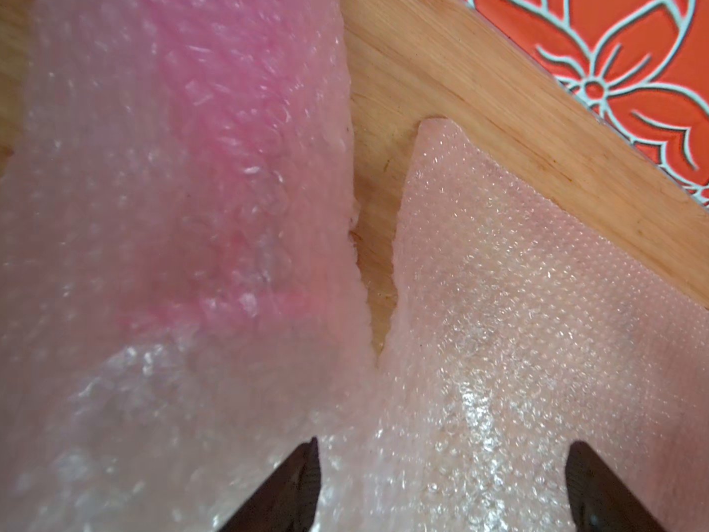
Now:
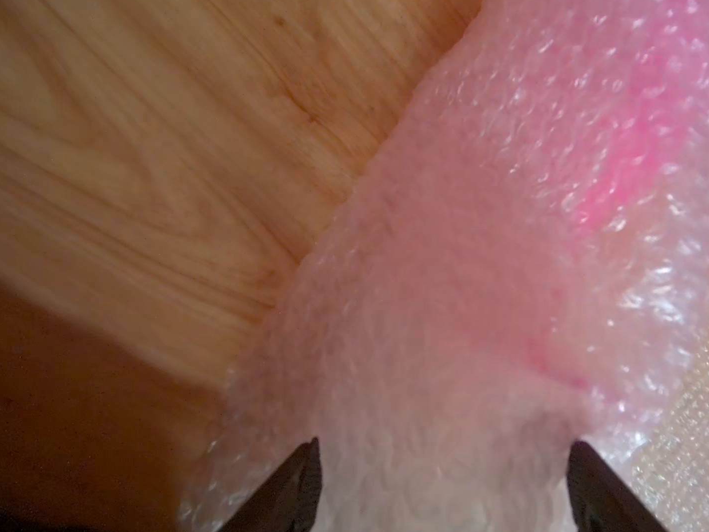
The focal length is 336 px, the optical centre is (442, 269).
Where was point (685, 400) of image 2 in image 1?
[491, 291]
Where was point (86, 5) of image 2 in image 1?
out of view
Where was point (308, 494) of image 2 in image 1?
on the gripper
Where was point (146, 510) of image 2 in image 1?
out of view
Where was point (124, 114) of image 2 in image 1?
out of view
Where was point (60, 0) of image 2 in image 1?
out of view
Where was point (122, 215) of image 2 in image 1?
out of view
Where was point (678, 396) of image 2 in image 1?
[482, 290]
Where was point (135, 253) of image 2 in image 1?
out of view
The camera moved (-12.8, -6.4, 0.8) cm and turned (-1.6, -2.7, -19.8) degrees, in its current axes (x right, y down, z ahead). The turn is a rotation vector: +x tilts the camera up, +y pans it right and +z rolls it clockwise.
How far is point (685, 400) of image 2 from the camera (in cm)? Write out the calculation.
Same point in image 1: (491, 291)
Lens distortion: small, but non-square pixels can throw off triangulation
Estimated depth ≈ 23.3 cm
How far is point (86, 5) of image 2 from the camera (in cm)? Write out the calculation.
Same point in image 1: out of view, so can't triangulate
Estimated depth ≈ 9.8 cm
